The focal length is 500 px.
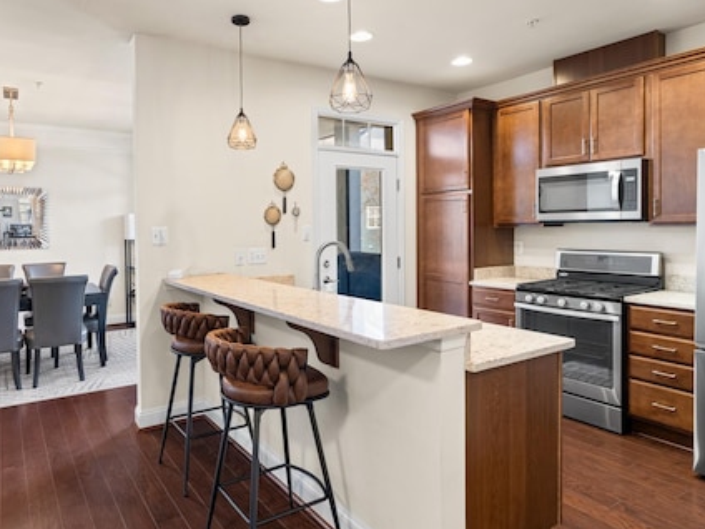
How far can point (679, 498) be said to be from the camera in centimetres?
271

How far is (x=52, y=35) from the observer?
3.07m

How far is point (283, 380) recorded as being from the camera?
72.7 inches

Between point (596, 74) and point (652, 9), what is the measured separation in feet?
2.10

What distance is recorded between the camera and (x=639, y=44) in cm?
363

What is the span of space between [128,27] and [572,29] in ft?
9.64

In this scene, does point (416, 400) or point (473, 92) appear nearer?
point (416, 400)

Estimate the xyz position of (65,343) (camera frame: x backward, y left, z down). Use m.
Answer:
(-4.24, 2.54, 0.70)

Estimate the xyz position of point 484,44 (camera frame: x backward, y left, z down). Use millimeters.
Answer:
(-3687, -942, -1604)

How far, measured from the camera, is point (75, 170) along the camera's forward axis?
6.25 m

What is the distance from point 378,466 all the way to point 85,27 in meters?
3.07

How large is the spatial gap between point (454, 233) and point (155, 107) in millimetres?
2621

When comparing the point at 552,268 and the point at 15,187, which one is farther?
the point at 15,187

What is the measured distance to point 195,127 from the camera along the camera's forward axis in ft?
11.2

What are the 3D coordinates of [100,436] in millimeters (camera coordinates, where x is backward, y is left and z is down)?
(-3183, 1645, 1115)

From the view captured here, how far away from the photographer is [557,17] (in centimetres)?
326

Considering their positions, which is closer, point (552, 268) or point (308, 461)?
point (308, 461)

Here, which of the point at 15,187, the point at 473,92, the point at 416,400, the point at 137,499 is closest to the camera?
the point at 416,400

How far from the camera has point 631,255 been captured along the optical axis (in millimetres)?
3881

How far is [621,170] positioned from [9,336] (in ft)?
15.8

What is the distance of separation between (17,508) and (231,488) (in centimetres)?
102

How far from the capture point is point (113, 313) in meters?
6.74

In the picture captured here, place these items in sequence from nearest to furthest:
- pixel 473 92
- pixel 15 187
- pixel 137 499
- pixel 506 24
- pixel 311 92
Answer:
pixel 137 499, pixel 506 24, pixel 311 92, pixel 473 92, pixel 15 187
